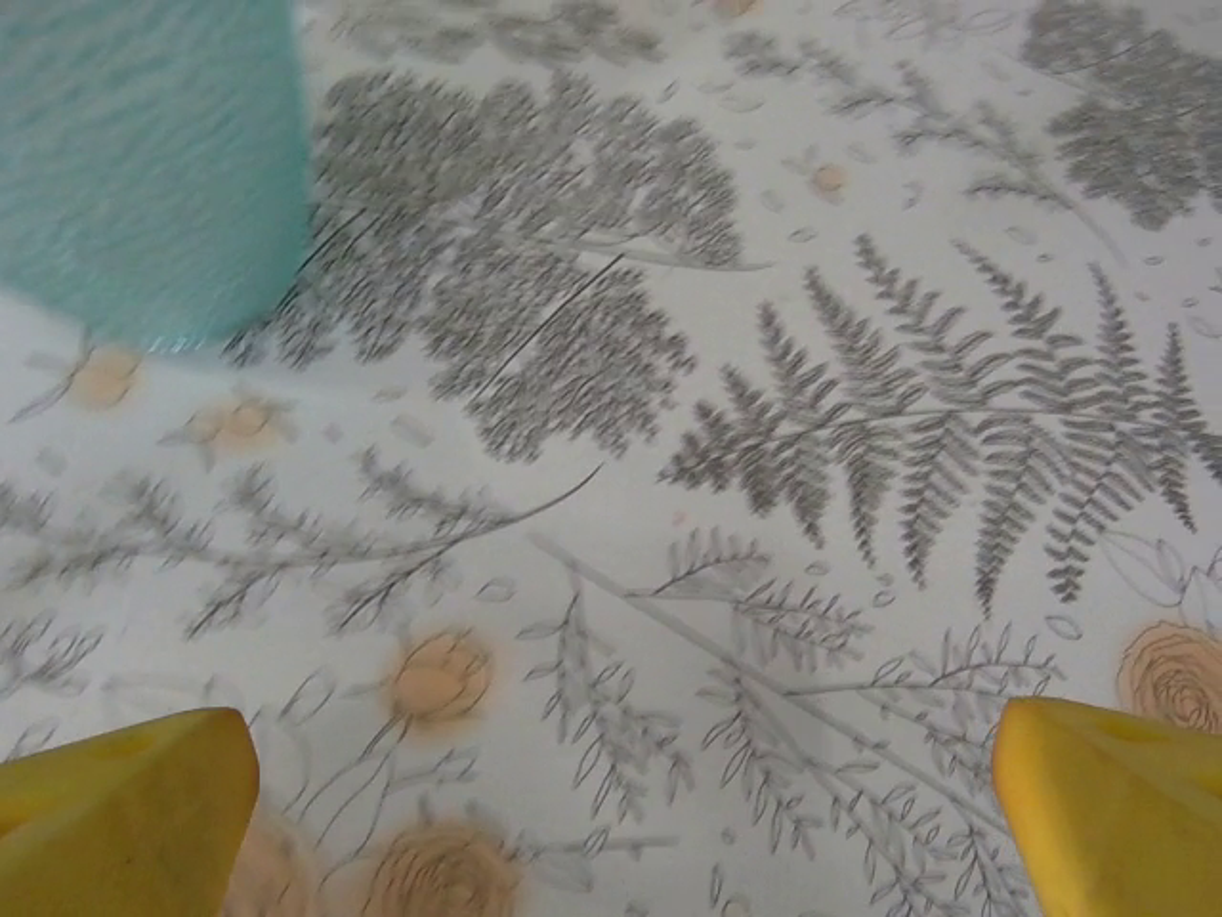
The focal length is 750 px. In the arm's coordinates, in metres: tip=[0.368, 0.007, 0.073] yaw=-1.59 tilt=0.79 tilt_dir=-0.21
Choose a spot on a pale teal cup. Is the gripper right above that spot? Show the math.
Pale teal cup: at (155, 142)
Going straight down, the gripper lands at: (567, 735)
Error right in the image: about -0.062 m
Error up in the image: about 0.074 m
Image right, in the arm's axes = (cos(yaw), sin(yaw)) = (cos(-1.59), sin(-1.59)) = (-0.019, -1.000)
Image up, in the arm's axes = (-sin(yaw), cos(yaw)) = (1.000, -0.019)
Move = error right * image right + error up * image up = -0.062 * (-0.019, -1.000) + 0.074 * (1.000, -0.019) = (0.075, 0.061) m
Goal = tip + move = (0.368, 0.007) + (0.075, 0.061) = (0.443, 0.068) m
Length of the move = sqrt(0.075^2 + 0.061^2) = 0.097 m
Lined up (within 0.02 m)? 0.097 >= 0.02, so no
